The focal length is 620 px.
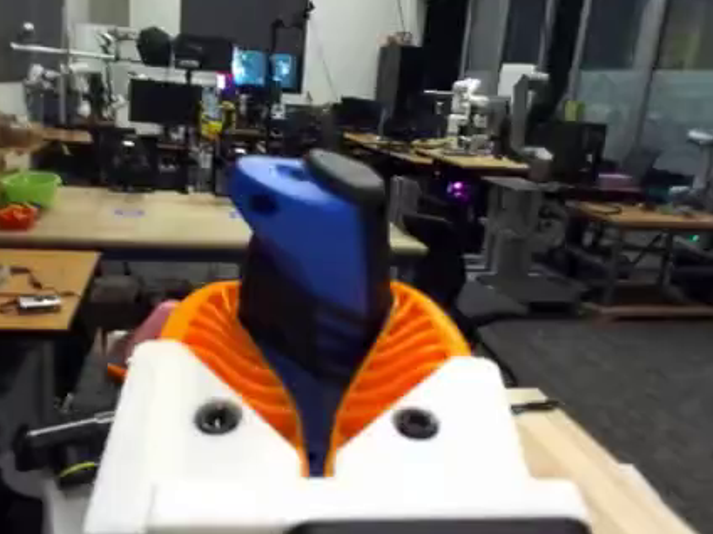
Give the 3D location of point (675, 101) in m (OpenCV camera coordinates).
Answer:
(2.442, -1.284, 4.926)

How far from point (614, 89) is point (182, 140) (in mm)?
3649

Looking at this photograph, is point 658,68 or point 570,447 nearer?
point 570,447

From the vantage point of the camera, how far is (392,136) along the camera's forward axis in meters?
5.662

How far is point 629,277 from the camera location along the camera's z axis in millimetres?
4353

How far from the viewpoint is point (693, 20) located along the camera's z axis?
4.878m

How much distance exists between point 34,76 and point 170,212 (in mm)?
2876

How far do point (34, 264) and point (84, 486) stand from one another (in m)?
1.629

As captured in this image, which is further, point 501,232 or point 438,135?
point 438,135

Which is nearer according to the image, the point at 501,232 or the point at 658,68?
the point at 501,232

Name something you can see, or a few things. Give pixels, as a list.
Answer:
- blue screwdriver [313,240]

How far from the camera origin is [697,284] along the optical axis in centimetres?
426.7

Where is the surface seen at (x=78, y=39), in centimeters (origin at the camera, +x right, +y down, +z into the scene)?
(-239.7, -196.8, 505.5)

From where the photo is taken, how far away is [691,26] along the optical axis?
4.891 metres

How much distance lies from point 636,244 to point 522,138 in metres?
1.091

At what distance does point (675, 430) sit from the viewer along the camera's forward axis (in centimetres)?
258.9

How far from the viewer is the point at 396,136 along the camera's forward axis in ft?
18.523

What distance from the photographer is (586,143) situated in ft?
13.409
